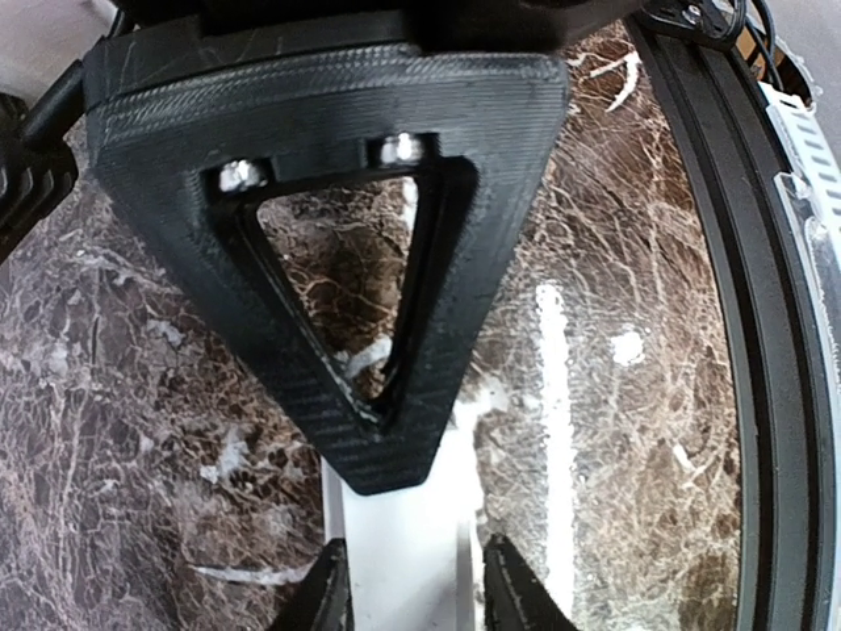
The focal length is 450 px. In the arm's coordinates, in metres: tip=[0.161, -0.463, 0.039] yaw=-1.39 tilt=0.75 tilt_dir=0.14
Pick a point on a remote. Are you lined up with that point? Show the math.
Remote: pixel (401, 552)
Going straight down, the gripper lands at: (420, 556)
Error right in the picture ≈ -0.004 m
Error up in the picture ≈ 0.001 m
Picture right, in the arm's axes = (cos(yaw), sin(yaw)) = (cos(-1.39), sin(-1.39)) = (0.180, -0.984)
Picture up, in the arm's axes = (-sin(yaw), cos(yaw)) = (0.984, 0.180)
Move = error right × picture right + error up × picture up = -0.004 × (0.180, -0.984) + 0.001 × (0.984, 0.180) = (0.000, 0.004) m
New position = tip + move = (0.161, -0.463) + (0.000, 0.004) = (0.161, -0.459) m
Distance to move = √(0.000² + 0.004²) = 0.004 m
Lined up (within 0.02 m)? 0.004 < 0.02, so yes
